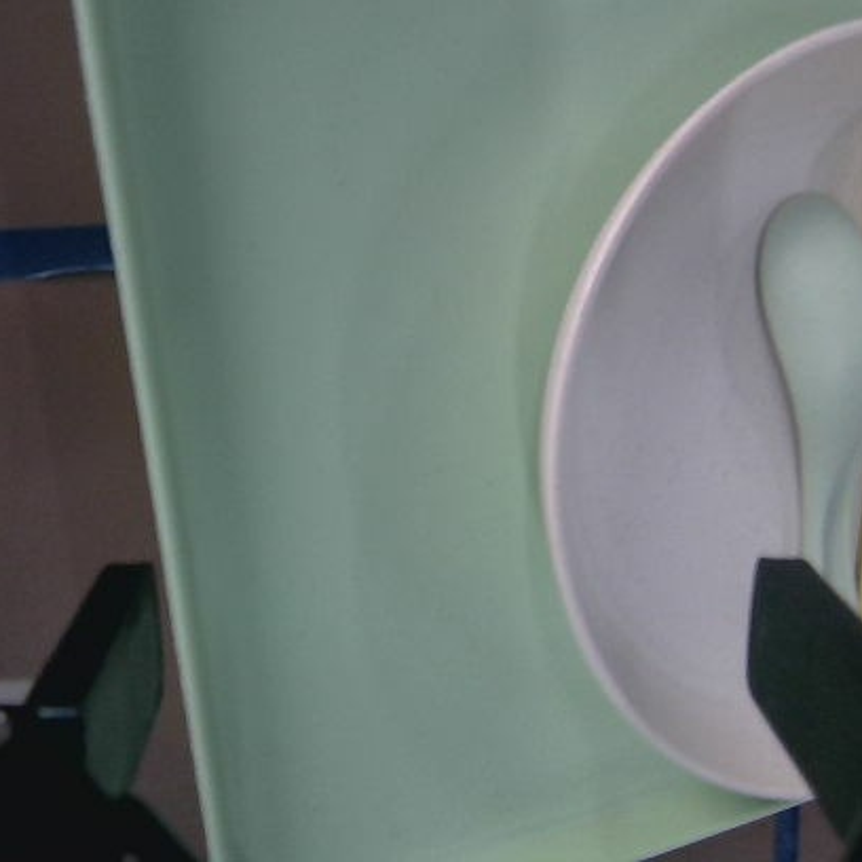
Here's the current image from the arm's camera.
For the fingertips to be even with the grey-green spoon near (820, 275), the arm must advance 9.0cm.
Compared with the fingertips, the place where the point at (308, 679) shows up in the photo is lower.
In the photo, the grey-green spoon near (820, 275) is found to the right of the gripper.
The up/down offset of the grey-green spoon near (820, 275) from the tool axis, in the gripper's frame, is 4.0cm up.
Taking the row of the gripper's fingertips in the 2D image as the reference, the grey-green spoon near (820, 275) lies above it.
